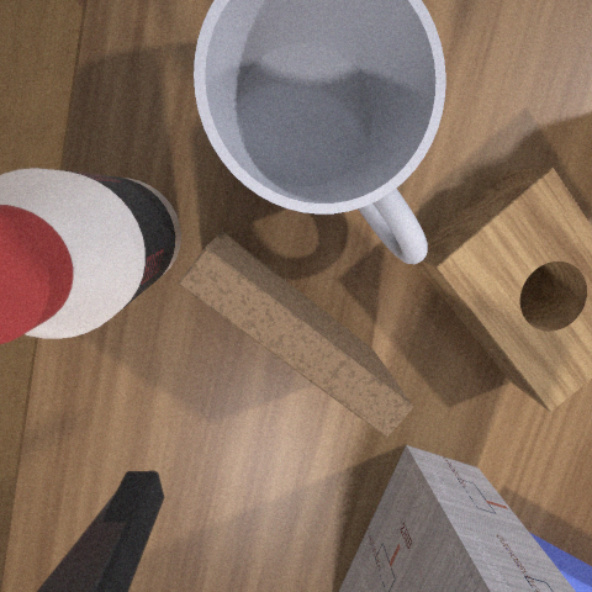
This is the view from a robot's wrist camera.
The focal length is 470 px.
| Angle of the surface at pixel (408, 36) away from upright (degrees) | 3 |
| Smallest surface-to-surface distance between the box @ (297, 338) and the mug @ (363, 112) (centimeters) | 2.3 |
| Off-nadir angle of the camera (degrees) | 13 |
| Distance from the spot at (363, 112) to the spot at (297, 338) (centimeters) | 11.0 |
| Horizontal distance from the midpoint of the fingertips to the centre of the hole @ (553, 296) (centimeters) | 10.0 |
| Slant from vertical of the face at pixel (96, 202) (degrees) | 26 |
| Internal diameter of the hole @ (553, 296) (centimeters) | 3.1 |
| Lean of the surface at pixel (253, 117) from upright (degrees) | 90 |
